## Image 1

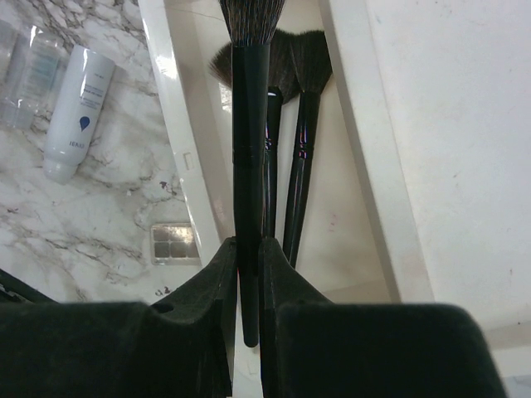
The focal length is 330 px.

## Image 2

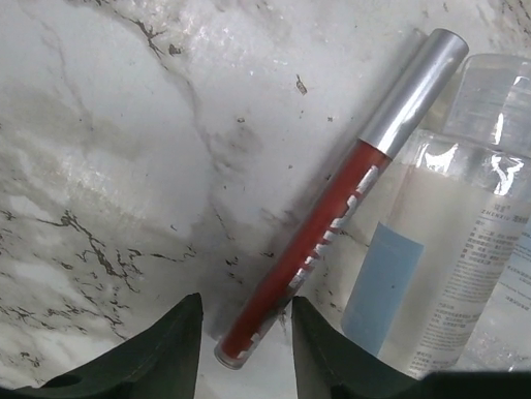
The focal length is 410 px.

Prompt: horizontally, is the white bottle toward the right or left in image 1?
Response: Left.

